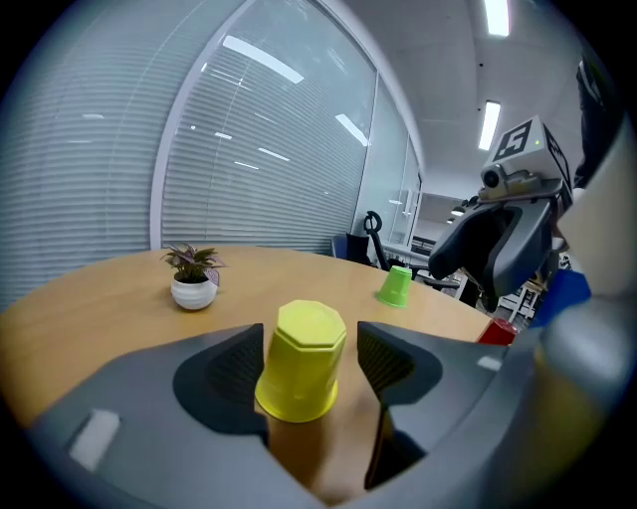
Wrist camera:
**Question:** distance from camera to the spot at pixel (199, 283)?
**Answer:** 155mm

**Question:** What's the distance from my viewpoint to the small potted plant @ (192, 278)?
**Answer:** 155mm

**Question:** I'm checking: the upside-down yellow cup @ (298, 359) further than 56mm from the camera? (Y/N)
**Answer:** Y

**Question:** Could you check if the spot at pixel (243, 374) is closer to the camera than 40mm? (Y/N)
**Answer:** N

